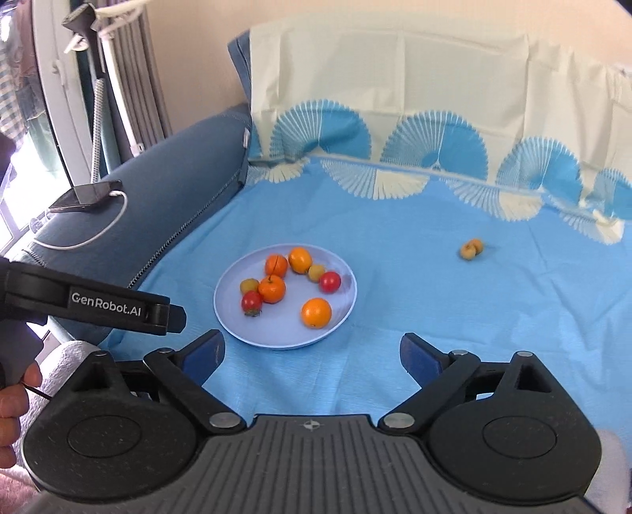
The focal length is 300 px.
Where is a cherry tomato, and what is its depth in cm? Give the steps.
Pixel: (251, 302)
Edge pixels: (249, 316), (254, 290)
Span in pixels = √((254 − 249)² + (316 − 290)²) = 26 px
True span ≈ 3.3 cm
Depth = focal length × true span / span in pixels = 300 × 3.3 / 26 = 38.1 cm
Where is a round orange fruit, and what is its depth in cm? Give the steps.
Pixel: (316, 309)
Edge pixels: (316, 297), (316, 328)
Span in pixels = 328 − 297 = 31 px
True span ≈ 3.7 cm
Depth = focal length × true span / span in pixels = 300 × 3.7 / 31 = 35.8 cm
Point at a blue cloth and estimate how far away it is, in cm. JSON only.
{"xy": [545, 290], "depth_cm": 35.7}
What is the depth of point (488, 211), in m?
0.52
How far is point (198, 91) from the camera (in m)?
0.85
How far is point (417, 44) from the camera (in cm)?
49.0
